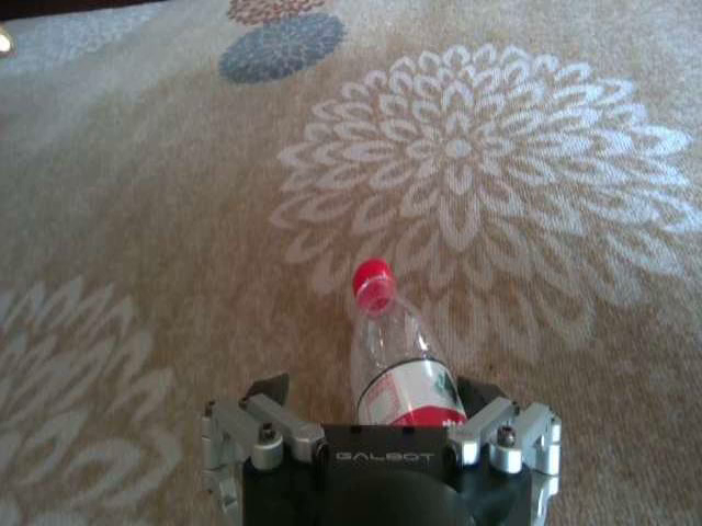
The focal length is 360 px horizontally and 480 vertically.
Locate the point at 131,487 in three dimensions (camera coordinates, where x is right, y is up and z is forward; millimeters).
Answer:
(-162, -120, 255)

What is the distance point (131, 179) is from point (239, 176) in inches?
6.81

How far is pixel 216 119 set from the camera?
0.560 meters

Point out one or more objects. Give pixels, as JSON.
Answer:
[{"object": "clear bottle", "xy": [396, 367]}]

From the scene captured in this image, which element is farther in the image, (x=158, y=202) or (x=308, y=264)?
(x=158, y=202)

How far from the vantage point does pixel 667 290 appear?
0.900 feet

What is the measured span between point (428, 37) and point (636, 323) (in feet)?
1.563

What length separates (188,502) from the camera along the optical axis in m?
0.243

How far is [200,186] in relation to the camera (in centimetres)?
46.0

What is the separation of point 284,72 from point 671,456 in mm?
612

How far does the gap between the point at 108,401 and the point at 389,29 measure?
0.609 meters

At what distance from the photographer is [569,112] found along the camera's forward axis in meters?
0.422

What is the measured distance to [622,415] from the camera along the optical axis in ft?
0.756

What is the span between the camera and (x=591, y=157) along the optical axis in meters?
0.374

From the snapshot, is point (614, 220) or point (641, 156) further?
point (641, 156)

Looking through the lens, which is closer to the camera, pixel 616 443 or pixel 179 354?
pixel 616 443

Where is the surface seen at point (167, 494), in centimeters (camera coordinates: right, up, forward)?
(-13.2, -12.1, 24.8)

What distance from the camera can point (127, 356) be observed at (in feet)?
1.060
